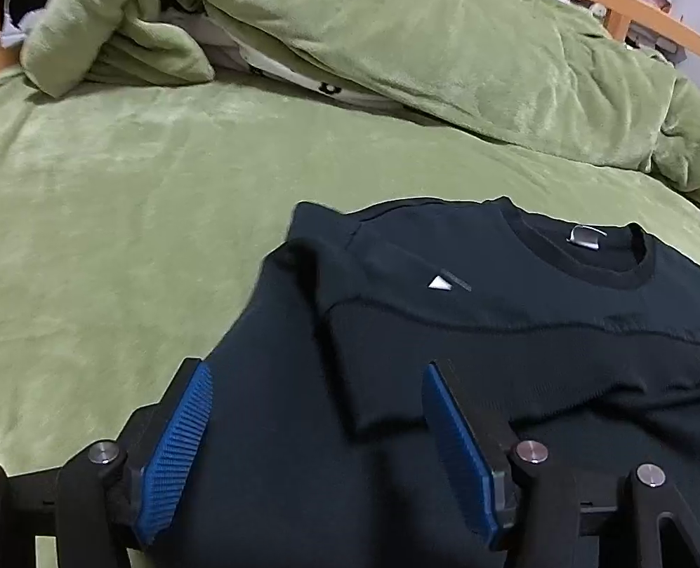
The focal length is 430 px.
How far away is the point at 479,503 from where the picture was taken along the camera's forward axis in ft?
0.241

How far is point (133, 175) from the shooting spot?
13.38 inches

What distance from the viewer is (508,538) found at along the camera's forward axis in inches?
2.60

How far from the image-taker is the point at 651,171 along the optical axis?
0.529 metres

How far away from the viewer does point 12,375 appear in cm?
19.3

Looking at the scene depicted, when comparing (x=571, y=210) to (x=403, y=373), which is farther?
(x=571, y=210)

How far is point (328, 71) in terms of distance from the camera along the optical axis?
0.464 metres

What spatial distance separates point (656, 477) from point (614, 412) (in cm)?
17.3

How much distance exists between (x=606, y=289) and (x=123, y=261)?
14.88 inches

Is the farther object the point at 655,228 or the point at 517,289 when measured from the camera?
the point at 655,228

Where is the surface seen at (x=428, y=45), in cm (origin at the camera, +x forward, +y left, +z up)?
(46.0, -10.0, 28.5)

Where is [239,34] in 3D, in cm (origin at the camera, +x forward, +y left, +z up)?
(45.1, 13.1, 30.5)

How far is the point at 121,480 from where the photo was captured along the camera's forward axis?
0.069 m

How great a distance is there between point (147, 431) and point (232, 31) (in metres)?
0.514

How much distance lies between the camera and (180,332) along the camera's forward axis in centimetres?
24.0

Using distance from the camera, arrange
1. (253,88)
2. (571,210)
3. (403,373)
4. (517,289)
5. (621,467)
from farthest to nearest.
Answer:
(253,88)
(571,210)
(517,289)
(621,467)
(403,373)

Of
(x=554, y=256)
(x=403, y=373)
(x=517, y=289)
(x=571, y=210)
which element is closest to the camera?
(x=403, y=373)

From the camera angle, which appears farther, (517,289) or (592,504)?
(517,289)

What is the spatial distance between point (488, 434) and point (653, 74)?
69.0cm

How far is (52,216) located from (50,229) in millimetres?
18

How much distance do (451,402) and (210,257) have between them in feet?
0.739

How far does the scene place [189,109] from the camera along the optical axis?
0.441 m

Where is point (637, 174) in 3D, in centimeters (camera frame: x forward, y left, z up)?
(50.1, -41.3, 14.7)
